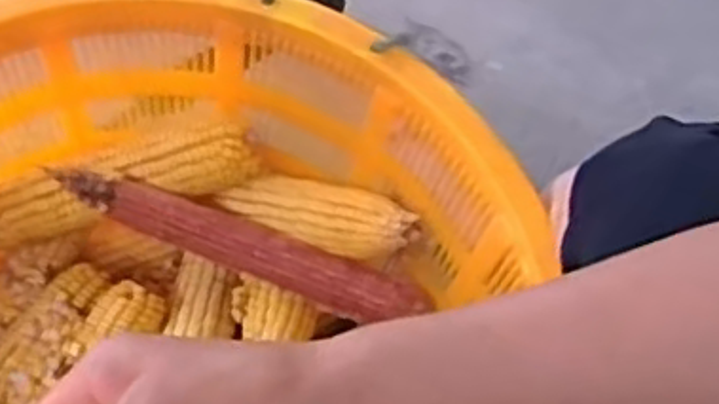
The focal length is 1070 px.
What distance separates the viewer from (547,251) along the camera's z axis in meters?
0.598

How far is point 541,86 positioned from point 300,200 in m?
0.389

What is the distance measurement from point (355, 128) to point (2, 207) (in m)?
0.235

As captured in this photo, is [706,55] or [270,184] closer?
[270,184]

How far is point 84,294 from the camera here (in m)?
0.690

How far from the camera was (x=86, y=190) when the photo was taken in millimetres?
664

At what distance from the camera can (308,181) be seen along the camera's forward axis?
28.33 inches

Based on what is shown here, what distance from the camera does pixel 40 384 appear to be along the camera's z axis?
0.643 m

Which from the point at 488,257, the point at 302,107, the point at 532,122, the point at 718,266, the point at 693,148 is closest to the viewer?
the point at 718,266

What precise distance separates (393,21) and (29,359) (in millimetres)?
539

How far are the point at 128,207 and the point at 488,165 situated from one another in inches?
8.91

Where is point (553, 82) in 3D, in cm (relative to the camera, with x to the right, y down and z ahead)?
(18.0, -11.2, 102.5)

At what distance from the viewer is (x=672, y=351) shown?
1.238 ft

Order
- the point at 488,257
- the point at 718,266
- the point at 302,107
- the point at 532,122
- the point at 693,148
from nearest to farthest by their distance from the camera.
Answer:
1. the point at 718,266
2. the point at 693,148
3. the point at 488,257
4. the point at 302,107
5. the point at 532,122

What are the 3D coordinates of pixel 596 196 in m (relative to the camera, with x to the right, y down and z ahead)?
(0.101, -0.002, 0.468)

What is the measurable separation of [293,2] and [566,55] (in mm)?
465

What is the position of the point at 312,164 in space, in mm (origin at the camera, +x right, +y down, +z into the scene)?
(-33, -26, 739)

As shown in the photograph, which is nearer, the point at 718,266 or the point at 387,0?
the point at 718,266

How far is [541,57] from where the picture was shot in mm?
1043

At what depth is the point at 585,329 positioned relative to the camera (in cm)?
38.0

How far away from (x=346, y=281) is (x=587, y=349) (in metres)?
0.326

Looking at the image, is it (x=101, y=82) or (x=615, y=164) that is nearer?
(x=615, y=164)

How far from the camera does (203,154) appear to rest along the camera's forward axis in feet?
2.282
